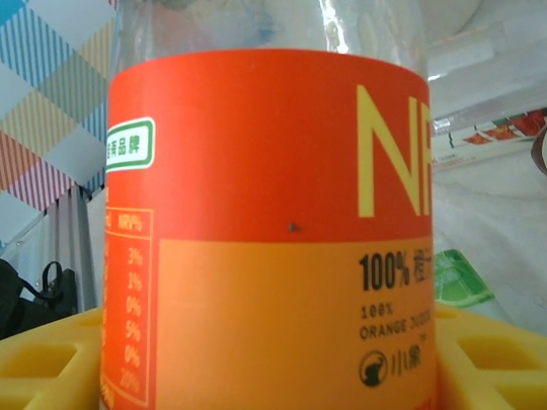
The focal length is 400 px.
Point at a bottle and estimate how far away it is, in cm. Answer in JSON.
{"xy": [268, 273], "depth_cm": 4.8}
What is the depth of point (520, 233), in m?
0.268
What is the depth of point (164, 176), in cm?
5.3
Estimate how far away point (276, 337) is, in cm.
4.8
